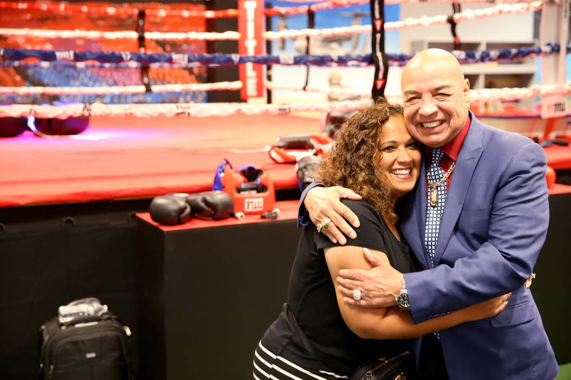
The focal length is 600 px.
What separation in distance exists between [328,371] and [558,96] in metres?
2.53

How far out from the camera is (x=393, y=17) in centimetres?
901

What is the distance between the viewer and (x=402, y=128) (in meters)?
1.53

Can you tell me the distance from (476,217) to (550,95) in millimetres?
2267

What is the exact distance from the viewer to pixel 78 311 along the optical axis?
2412mm

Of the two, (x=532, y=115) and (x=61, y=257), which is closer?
(x=61, y=257)

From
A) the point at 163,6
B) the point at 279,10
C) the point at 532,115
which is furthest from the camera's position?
the point at 163,6

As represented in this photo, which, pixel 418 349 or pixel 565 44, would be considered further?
pixel 565 44

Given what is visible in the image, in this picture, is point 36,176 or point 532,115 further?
point 532,115

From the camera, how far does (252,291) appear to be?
2426mm

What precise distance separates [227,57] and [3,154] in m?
1.60

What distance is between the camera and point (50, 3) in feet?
22.4

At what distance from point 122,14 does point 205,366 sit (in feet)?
20.2

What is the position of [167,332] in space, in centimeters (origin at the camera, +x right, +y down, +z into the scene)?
(-45, 54, 228)

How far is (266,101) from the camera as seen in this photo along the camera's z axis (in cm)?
745

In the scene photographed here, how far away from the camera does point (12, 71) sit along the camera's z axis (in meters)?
7.02

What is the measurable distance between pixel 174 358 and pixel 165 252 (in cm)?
42

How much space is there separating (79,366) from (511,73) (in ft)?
25.1

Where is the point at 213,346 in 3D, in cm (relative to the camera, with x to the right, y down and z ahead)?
(-28, 62, 237)

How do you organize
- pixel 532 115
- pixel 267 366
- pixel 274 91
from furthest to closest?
1. pixel 274 91
2. pixel 532 115
3. pixel 267 366

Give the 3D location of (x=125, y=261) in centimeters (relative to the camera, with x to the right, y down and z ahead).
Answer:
(-71, 32, 265)

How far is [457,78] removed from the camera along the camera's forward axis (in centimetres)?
146

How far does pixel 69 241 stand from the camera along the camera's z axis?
253cm
